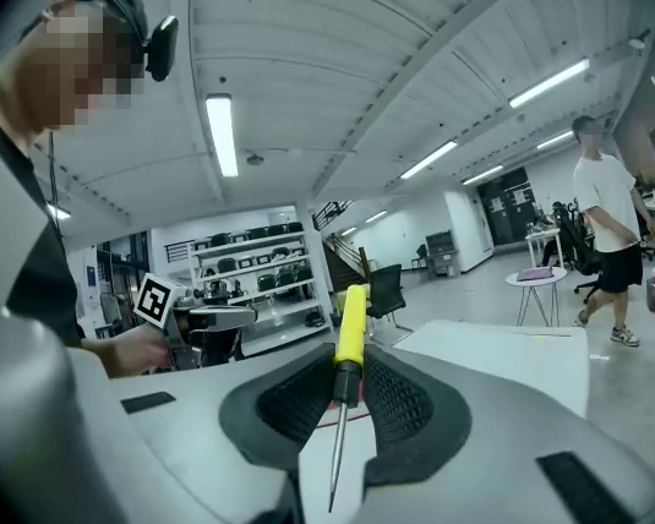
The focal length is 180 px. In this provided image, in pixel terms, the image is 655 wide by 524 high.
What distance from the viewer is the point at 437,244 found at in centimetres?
484.7

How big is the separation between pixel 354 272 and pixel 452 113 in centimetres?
447.3

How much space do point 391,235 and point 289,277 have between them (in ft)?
12.41

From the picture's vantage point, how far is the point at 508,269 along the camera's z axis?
3.07 metres

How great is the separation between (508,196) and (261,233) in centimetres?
659.1

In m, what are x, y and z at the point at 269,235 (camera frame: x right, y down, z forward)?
(-1.043, -0.469, 3.298)

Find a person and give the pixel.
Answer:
[610,235]

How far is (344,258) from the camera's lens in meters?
5.51

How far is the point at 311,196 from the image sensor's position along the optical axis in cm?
395.3

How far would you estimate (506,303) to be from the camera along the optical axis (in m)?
1.96

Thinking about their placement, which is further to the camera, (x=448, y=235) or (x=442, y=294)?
(x=448, y=235)

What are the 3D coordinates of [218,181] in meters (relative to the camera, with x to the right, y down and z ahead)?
(-1.708, -1.213, 2.561)

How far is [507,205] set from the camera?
3.85m

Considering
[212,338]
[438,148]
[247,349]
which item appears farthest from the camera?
[247,349]

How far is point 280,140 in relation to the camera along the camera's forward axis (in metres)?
2.22

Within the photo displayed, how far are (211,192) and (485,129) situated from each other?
497.5 cm

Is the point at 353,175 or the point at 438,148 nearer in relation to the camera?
the point at 438,148

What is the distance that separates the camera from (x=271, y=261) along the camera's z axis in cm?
314.6
